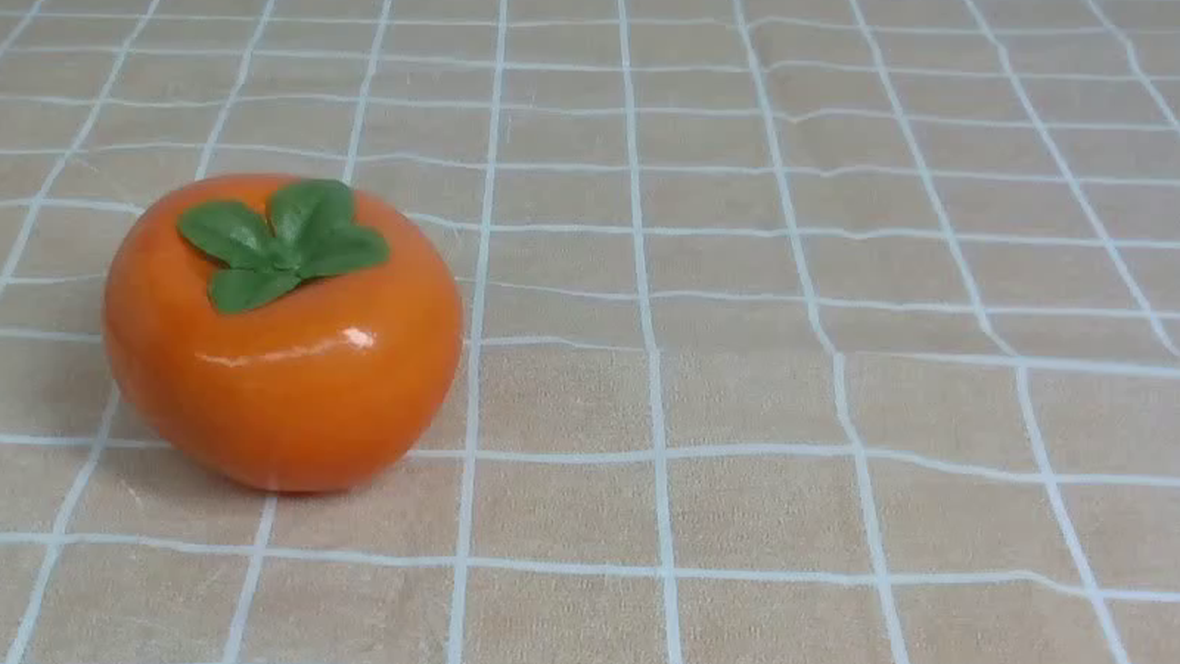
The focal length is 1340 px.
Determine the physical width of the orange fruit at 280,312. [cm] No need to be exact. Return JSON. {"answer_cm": 8}
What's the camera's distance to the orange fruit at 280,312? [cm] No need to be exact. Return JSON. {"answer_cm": 30}
